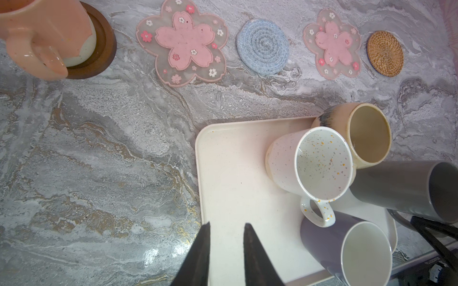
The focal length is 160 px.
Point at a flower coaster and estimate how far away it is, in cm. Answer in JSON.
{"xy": [183, 36], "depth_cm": 27.8}
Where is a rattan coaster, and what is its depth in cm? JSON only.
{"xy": [385, 54], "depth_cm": 38.4}
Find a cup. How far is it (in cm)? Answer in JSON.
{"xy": [350, 247], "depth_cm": 25.9}
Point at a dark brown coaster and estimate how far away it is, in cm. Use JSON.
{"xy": [99, 61], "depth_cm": 23.6}
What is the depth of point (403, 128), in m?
0.38
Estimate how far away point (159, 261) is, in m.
0.24
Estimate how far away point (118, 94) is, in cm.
24.7
